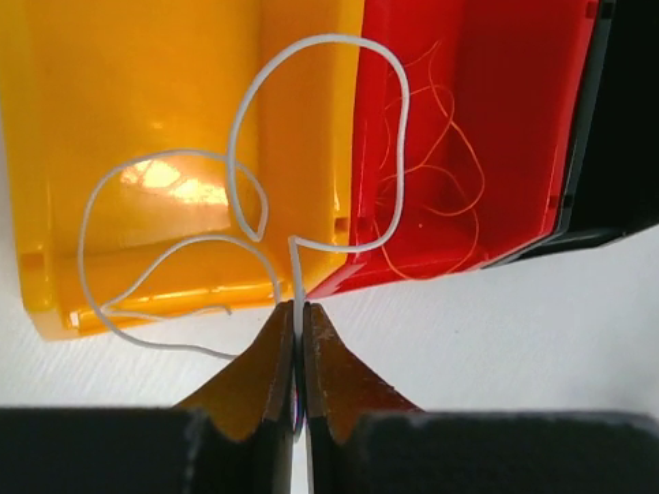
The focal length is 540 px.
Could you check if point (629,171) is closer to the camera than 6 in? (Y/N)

N

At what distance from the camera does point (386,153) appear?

From the viewpoint of this photo, point (386,153) is 11.6 in away.

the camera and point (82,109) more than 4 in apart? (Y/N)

Y

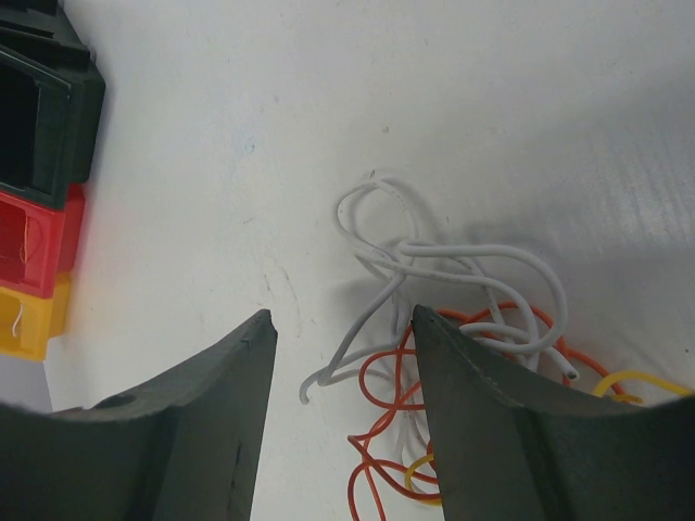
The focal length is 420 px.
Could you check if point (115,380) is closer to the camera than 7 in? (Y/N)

N

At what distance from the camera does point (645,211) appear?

From the viewpoint of this photo, point (645,211) is 4.0 in away.

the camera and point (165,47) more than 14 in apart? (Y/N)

N

